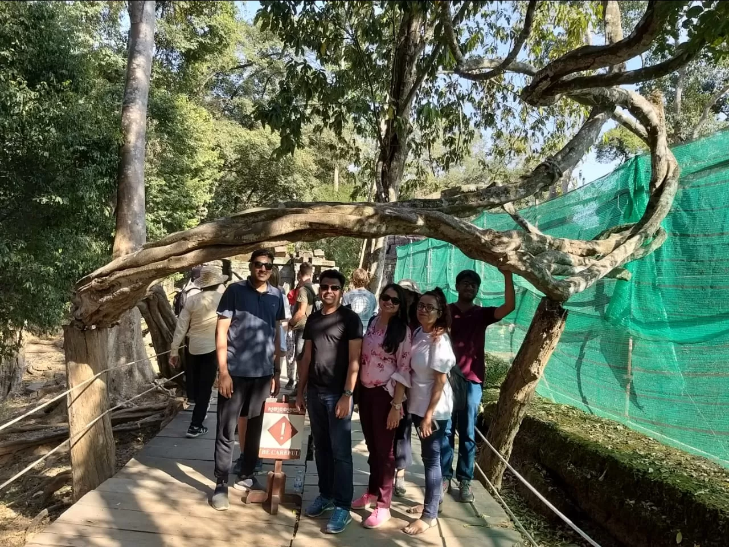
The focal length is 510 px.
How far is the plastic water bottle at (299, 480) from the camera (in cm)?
376.8
